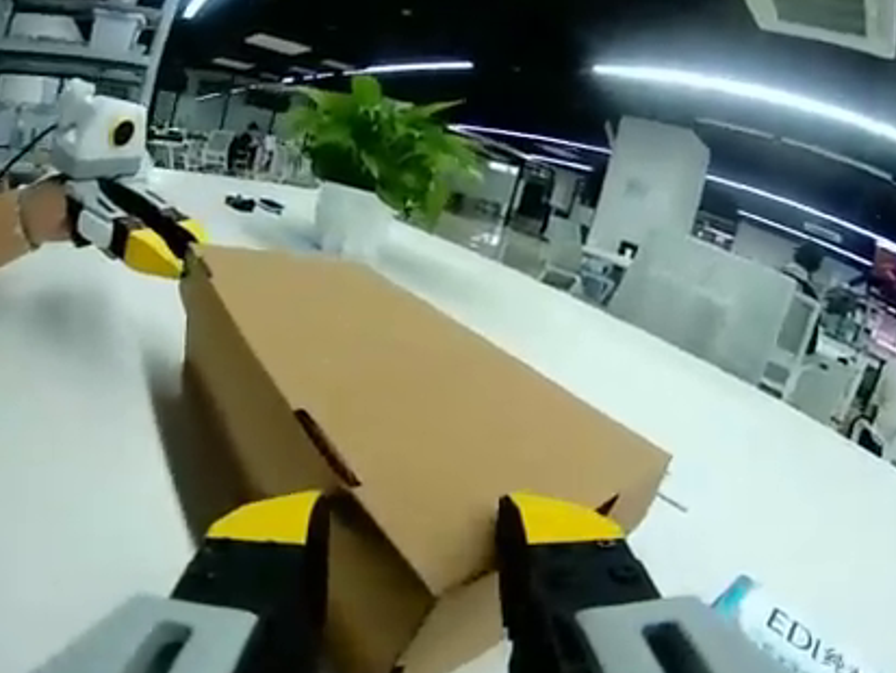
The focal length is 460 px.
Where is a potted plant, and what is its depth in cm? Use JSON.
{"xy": [382, 153], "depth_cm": 74.2}
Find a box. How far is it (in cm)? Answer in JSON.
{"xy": [333, 383], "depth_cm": 16.8}
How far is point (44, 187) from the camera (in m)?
0.294
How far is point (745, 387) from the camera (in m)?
0.675
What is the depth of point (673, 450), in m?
0.387
